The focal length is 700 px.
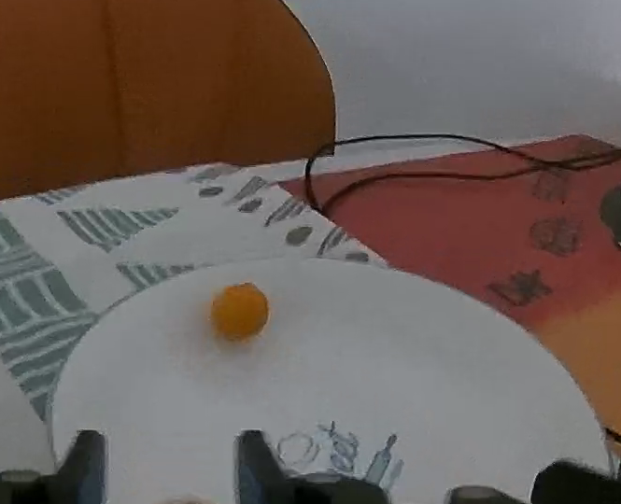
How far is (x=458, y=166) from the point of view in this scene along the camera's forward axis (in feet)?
2.022

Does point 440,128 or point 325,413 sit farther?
point 440,128

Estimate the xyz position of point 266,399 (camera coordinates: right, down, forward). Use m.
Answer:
(-0.018, 0.062, 0.289)

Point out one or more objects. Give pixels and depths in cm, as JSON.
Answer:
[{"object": "small orange fruit", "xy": [240, 311], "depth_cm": 30.0}, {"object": "white plate", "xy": [416, 370], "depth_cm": 31.0}]

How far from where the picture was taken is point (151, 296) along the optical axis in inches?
11.59

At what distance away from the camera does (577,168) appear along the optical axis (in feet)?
2.159

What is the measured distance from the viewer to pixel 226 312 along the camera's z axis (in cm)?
30.0

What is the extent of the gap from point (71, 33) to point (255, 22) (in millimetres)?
213

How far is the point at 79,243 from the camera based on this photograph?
1.289 feet

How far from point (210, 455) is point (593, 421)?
153mm

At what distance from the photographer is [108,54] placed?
28.23 inches

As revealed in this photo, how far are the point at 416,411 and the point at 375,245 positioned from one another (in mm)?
179

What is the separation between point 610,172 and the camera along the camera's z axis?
2.193 ft

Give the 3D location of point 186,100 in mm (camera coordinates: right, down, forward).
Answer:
(-136, -172, 761)

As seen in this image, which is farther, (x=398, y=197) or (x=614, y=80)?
(x=614, y=80)

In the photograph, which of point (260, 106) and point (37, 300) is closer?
point (37, 300)

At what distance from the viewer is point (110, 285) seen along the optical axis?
36.0 centimetres

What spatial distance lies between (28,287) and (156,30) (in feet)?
1.566
